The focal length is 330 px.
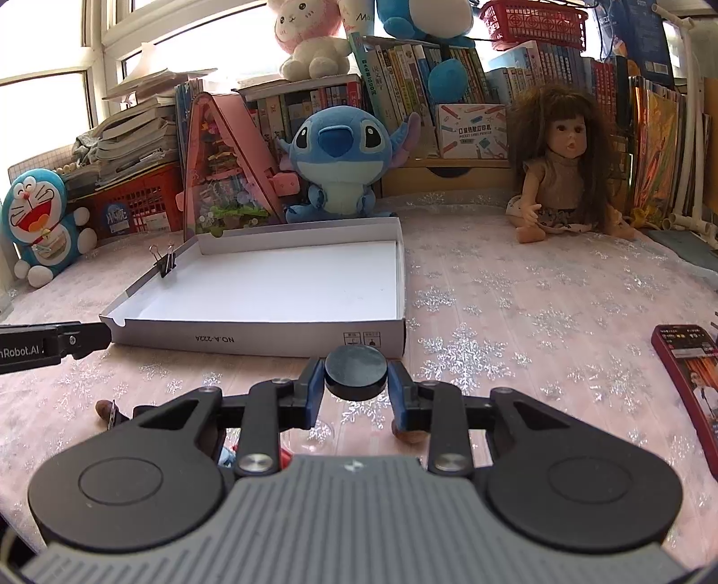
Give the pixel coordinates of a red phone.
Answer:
[693, 372]

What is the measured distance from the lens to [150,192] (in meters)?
0.568

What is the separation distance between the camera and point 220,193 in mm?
491

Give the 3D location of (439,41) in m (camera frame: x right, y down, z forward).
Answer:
(0.157, -0.456, 0.490)

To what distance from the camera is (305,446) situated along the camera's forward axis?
0.187 meters

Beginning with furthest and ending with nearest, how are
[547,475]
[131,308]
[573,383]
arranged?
[131,308] > [573,383] > [547,475]

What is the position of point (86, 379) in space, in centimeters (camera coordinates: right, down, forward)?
(-26.1, 9.2, 23.8)

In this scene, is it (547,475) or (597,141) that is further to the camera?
(597,141)

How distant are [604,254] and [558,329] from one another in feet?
0.655

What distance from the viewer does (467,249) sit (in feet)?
1.327

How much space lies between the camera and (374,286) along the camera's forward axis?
13.53 inches

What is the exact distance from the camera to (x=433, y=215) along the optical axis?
0.511 m

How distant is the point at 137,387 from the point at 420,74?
628 millimetres

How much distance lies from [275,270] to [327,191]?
0.147m

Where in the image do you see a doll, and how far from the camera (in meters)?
[561, 179], 0.412 meters

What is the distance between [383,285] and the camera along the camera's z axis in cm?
34.2

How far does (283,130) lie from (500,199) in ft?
1.330

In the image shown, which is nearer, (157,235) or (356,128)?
(356,128)

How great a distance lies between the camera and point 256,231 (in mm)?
457
